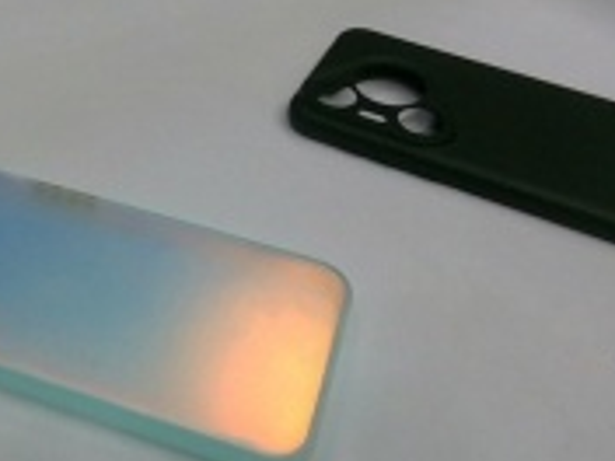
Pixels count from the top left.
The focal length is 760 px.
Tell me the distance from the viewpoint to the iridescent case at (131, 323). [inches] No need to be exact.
approx. 9 inches

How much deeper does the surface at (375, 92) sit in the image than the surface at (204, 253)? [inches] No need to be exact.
approx. 3 inches

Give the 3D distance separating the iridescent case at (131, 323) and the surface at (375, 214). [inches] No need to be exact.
approx. 4 inches

